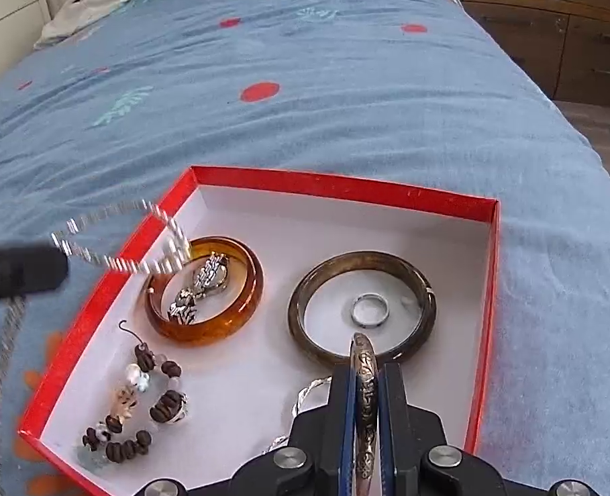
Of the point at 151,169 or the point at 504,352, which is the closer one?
the point at 504,352

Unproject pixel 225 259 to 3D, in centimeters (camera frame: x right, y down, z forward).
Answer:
(-4.9, 0.7, 25.3)

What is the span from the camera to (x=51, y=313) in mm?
254

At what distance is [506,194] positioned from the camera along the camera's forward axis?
0.263 metres

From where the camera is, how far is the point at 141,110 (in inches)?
18.34

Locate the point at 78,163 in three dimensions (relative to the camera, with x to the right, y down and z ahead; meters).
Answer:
(-0.250, -0.093, 0.398)

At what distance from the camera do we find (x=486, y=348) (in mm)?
149

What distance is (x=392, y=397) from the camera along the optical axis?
9.7cm

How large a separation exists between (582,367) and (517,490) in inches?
5.52

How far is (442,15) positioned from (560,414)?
2.433 feet

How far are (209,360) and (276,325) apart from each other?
0.041 m

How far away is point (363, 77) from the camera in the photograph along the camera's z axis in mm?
433

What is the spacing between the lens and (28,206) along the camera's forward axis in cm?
36.1

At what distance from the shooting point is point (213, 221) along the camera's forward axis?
0.945 ft

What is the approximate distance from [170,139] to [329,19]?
1.377 ft

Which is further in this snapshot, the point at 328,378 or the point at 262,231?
the point at 262,231

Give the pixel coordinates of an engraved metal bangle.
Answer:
[364, 403]

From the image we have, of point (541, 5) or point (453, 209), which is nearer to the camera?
point (453, 209)
